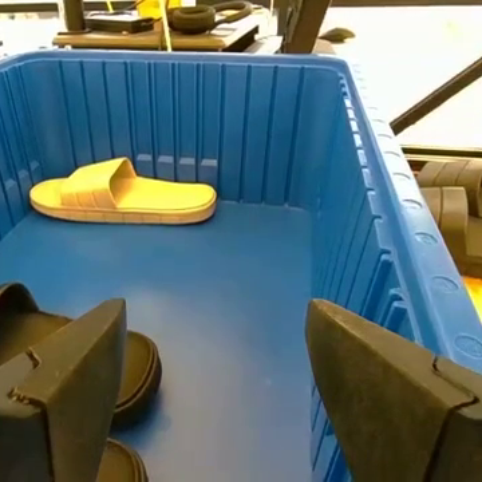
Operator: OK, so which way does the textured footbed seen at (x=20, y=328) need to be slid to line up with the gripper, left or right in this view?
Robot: Right
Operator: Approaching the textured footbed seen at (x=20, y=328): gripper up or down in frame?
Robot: Down
